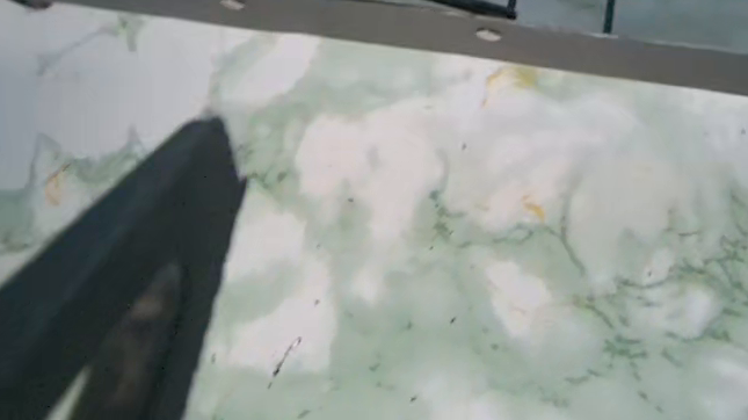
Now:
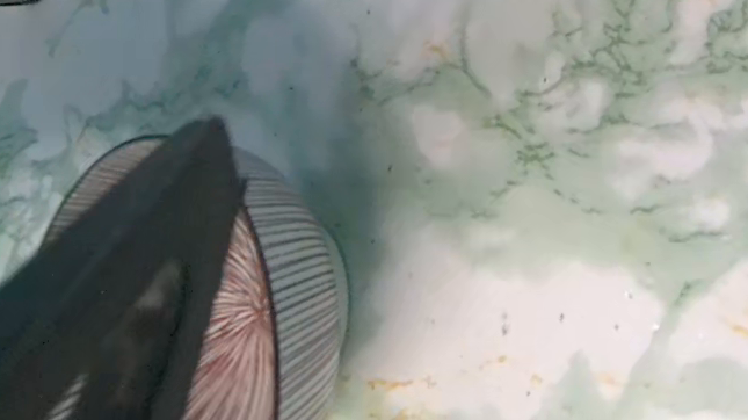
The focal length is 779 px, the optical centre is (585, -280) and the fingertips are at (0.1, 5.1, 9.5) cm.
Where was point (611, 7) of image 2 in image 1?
[731, 221]
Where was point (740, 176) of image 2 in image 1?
out of view
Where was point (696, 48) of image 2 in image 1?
out of view
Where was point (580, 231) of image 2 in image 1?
out of view
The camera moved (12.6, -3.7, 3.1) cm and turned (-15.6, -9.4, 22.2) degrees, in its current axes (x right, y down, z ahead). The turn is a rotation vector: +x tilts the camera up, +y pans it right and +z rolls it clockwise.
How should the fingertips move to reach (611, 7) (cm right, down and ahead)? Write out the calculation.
In image 1: (731, 221)
Lens distortion: small
With the camera's turn undone = (731, 221) rotated by (15.6, 9.4, -22.2) degrees = (975, -122)
Parallax in x = 975 − 611 = 364 px
Pixels from centre = 975 − 585 = 390 px
Depth = (focal length × move right − pixels from centre × move ahead) / parallax = (779 × 12.6 − 390 × 3.1) / 364 = (9815.4 − 1209) / 364 = 8606.4 / 364 = 23.6 cm
Right of the camera ≈ 0.8 cm
Down from the camera ≈ 8.2 cm
Offset = (right, down, depth) − fingertips = (0.8, 8.2, 23.6) − (0.1, 5.1, 9.5) = (0.7, 3.1, 14.1) cm
Between the fingers? no
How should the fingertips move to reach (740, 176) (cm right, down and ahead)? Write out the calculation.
In image 1: out of view, so can't triangulate
Depth by eye ≈ 21.4 cm
Right of the camera ≈ 4.2 cm
Down from the camera ≈ 11.7 cm
Offset = (right, down, depth) − fingertips = (4.2, 11.7, 21.4) − (0.1, 5.1, 9.5) = (4.1, 6.6, 11.9) cm
Between the fingers? no
